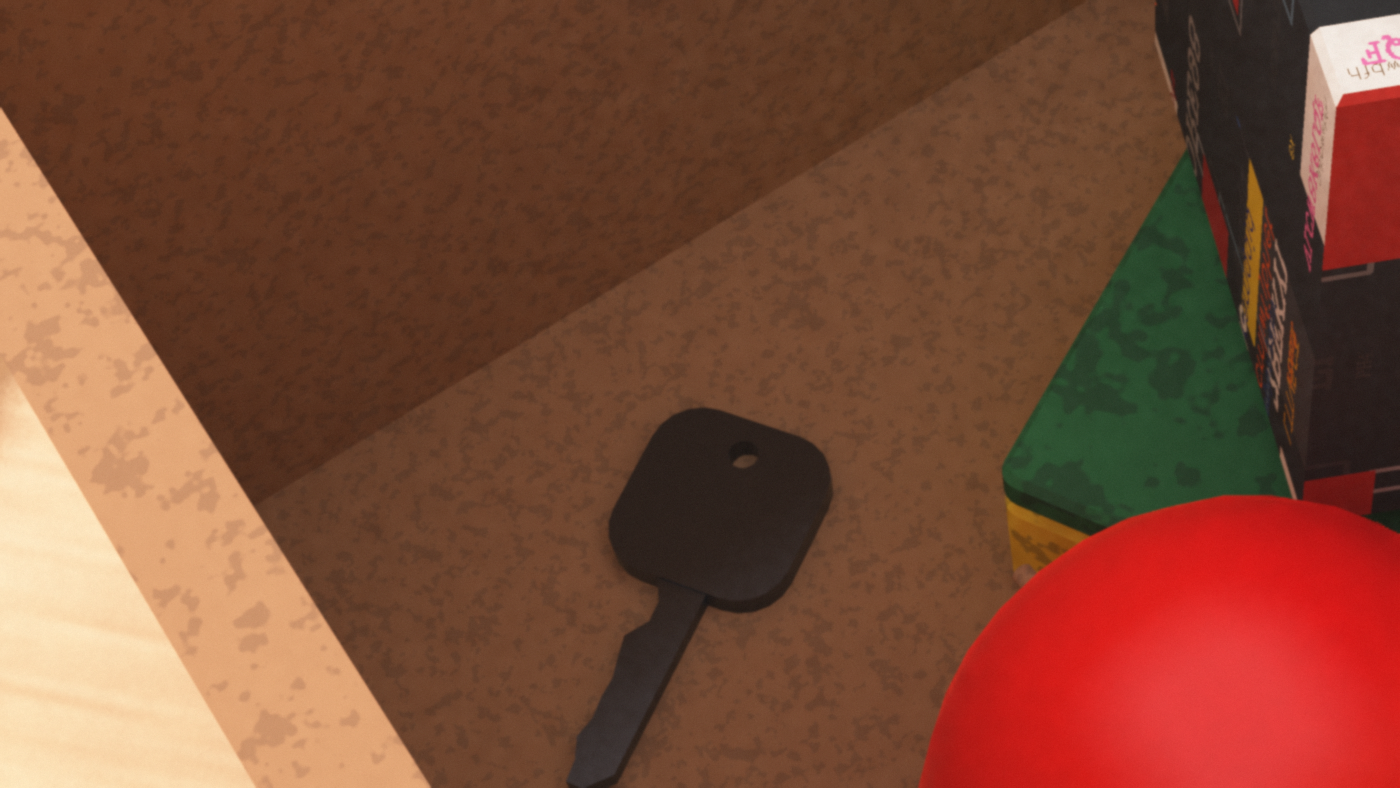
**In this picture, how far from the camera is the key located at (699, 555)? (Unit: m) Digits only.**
0.356

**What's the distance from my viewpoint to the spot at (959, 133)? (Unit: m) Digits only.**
0.389

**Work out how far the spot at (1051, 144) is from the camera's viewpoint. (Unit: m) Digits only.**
0.385

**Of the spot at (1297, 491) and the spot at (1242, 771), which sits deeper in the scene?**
spot at (1297, 491)

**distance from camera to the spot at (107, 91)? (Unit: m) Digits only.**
0.305

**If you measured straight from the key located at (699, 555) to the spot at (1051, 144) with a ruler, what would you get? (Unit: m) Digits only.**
0.079

